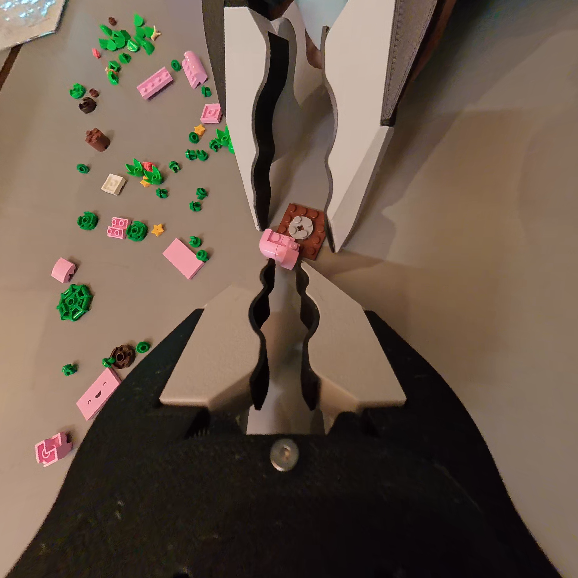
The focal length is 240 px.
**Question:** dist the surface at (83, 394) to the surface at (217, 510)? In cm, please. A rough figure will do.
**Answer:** 19 centimetres.

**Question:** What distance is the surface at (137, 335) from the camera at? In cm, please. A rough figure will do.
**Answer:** 17 centimetres.

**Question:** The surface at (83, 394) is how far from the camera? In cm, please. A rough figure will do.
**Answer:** 17 centimetres.

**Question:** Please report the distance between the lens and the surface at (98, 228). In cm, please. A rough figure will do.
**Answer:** 21 centimetres.

